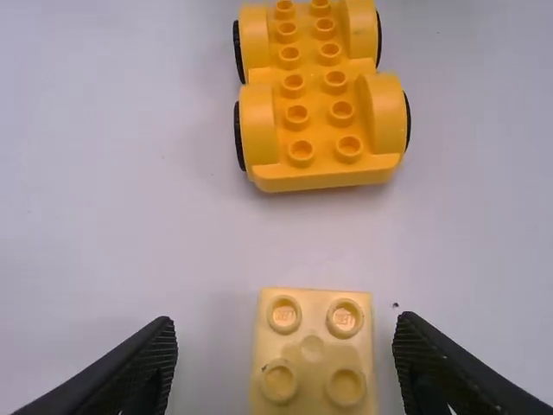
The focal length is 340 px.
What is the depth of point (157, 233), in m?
0.13
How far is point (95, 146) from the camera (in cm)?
15.0
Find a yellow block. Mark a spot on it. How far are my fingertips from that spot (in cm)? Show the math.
Where the fingertips would meet: pixel (285, 333), depth ≈ 9.5 cm
Yellow block: pixel (314, 358), depth ≈ 8.7 cm
Ahead = object depth - fingertip depth = 8.7 - 9.5 = -0.8 cm
Right of the fingertips ≈ 0.7 cm
Down from the fingertips ≈ 0.4 cm
Total distance = √(ahead² + right² + down²) = √((-0.8)² + 0.7² + 0.4²) = 1.1 cm
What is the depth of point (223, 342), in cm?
11.0
